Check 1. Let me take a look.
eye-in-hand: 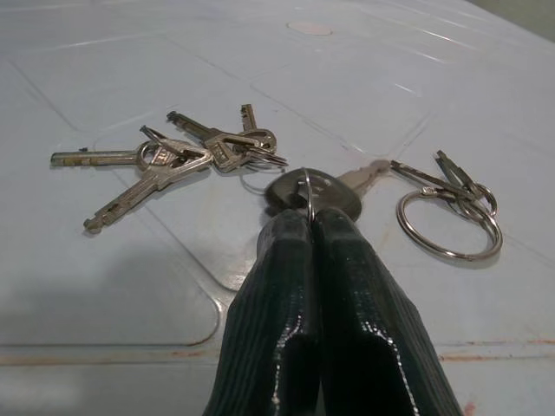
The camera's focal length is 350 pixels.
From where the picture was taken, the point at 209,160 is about 149 mm away.
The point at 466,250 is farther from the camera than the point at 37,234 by 22 mm.
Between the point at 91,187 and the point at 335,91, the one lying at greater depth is the point at 335,91.
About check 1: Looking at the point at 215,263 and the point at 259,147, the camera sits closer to the point at 215,263.
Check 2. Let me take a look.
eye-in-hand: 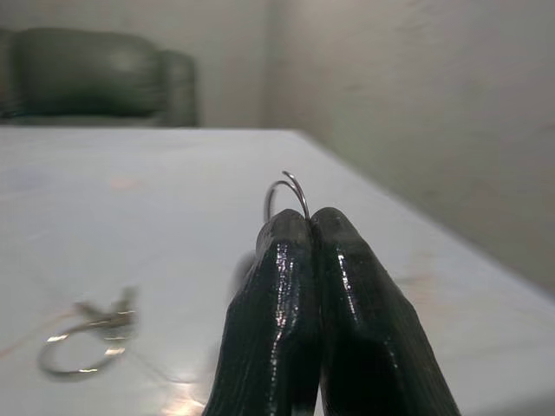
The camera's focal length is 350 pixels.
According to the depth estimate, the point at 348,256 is 70 mm from the camera.
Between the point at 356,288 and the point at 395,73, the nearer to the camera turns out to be the point at 356,288.
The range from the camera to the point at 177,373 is 189 mm.
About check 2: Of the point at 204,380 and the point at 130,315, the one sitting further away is the point at 130,315.
